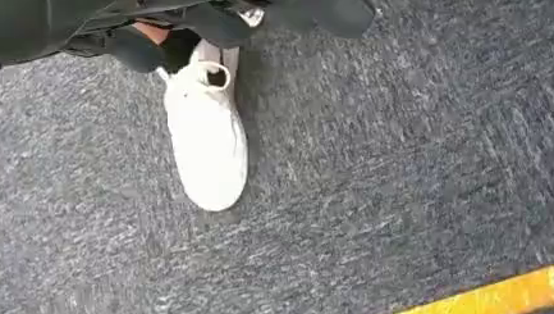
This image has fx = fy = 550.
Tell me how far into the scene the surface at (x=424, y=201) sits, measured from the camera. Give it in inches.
23.8 inches.
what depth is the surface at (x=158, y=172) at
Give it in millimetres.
795 millimetres.
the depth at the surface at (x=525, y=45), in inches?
23.3 inches.
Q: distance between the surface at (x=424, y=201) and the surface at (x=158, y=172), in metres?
0.382 metres.
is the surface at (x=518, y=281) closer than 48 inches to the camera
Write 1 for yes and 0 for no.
1
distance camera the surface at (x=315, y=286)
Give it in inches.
25.2 inches.
